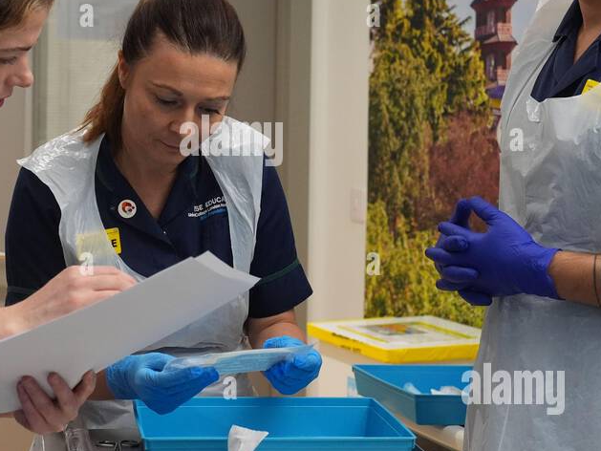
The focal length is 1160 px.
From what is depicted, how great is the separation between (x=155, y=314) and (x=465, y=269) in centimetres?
52

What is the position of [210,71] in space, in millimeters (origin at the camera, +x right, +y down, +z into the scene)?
(-137, -235, 1760)

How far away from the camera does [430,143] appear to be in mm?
3022

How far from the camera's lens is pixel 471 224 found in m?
2.55

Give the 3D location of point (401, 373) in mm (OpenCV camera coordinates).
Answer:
(176, 257, 2055)

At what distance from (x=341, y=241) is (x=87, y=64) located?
2.97 feet

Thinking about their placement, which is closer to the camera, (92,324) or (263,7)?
(92,324)

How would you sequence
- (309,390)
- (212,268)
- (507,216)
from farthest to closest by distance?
(309,390) > (507,216) > (212,268)

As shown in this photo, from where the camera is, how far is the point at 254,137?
1.90 metres

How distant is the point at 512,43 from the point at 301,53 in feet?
2.87

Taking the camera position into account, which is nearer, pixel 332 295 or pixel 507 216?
pixel 507 216

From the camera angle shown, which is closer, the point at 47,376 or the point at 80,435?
the point at 47,376

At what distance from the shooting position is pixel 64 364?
1197 mm

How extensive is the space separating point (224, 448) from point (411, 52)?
6.19ft

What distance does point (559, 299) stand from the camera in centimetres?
153

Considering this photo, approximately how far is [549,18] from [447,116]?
3.98 ft

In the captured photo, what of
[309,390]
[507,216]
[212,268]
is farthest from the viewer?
[309,390]

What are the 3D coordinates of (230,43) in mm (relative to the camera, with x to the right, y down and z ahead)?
(-108, -283, 1796)

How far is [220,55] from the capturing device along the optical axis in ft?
5.84

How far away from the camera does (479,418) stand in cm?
163

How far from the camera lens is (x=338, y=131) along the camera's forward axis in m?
3.45

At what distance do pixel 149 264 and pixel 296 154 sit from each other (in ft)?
5.70

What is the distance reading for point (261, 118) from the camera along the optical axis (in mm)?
3498
